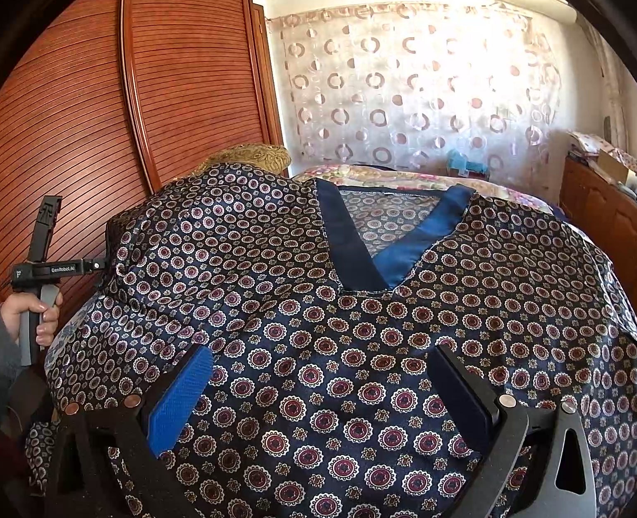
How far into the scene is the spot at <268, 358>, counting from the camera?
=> The spot at <268, 358> sits about 16.7 centimetres away.
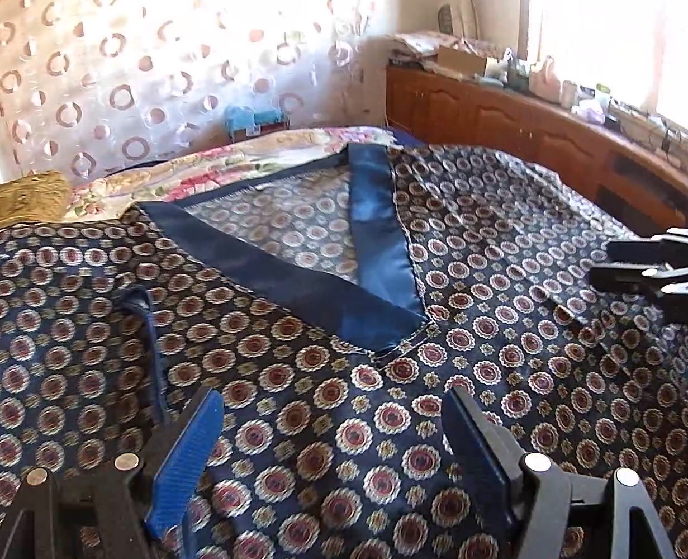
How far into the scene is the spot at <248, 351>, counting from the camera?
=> The spot at <248, 351> sits about 17.0 centimetres away.
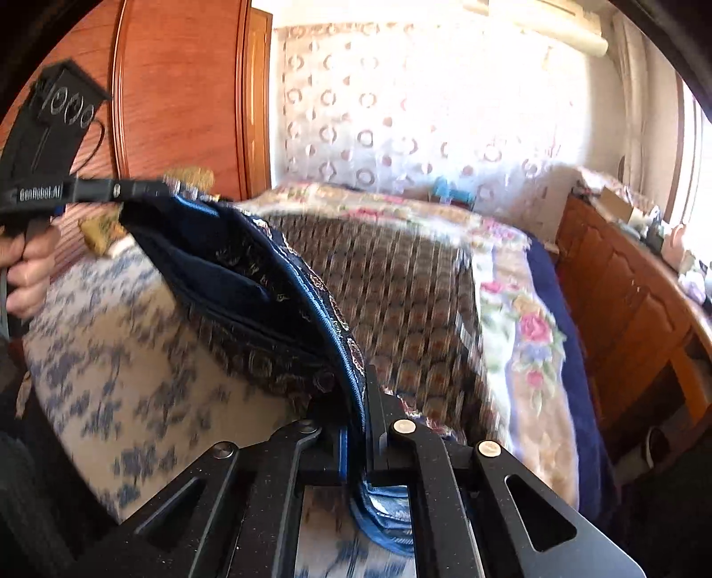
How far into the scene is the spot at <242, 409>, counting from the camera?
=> The spot at <242, 409> sits about 17.7 centimetres away.
